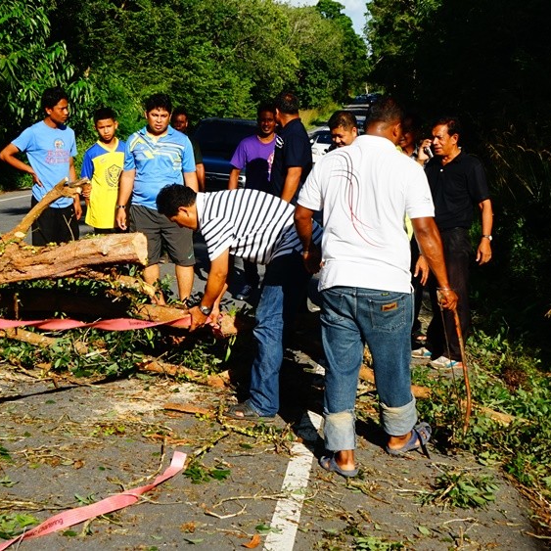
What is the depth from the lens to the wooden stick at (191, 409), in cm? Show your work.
Edges: (163, 405), (213, 412)
Physical span across the view ≈ 33.8 cm
Apparent span = sqrt((213 - 163)^2 + (412 - 405)^2) = 50 px
Focal length ≈ 810 px
Depth = focal length * physical span / apparent span = 810 * 33.8 / 50 = 547.6 cm
